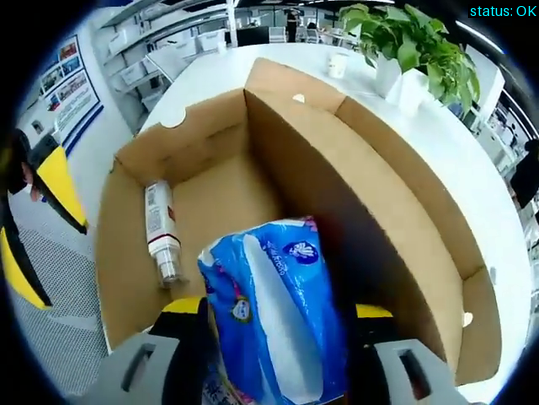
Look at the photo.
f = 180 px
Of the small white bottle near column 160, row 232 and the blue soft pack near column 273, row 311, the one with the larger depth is the small white bottle.
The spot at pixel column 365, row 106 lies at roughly 0.292 m from the camera.
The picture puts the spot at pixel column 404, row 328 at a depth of 0.069 m.
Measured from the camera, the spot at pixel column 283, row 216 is 0.173 m away.
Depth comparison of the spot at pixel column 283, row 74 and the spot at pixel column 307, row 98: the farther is the spot at pixel column 307, row 98.
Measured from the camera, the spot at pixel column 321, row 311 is 0.075 m away.
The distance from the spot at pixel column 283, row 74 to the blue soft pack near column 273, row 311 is 0.223 m.
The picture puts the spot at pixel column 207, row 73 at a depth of 0.445 m.
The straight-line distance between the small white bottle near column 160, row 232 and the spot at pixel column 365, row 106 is 0.418 m.
